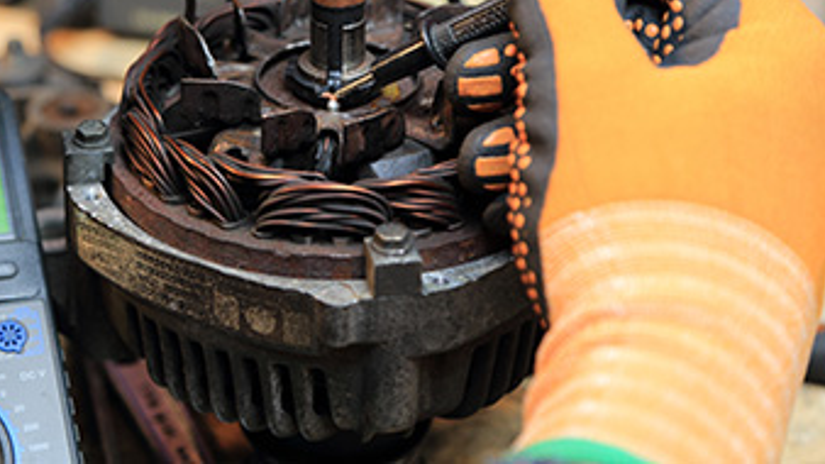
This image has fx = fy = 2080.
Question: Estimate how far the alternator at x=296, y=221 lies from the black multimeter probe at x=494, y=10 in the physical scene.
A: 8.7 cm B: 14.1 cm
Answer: A: 8.7 cm

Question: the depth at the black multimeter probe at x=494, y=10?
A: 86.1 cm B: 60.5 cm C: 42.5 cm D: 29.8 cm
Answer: B: 60.5 cm

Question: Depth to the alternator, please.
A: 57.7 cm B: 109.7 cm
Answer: A: 57.7 cm

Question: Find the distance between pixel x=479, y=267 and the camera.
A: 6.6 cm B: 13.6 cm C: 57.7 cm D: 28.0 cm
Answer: C: 57.7 cm

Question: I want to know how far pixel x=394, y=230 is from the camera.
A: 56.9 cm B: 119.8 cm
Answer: A: 56.9 cm

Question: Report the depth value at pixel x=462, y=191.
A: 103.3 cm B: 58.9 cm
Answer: B: 58.9 cm

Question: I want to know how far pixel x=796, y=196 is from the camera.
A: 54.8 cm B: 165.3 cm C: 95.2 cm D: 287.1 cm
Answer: A: 54.8 cm

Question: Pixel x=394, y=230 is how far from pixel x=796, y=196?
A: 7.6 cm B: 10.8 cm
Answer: B: 10.8 cm

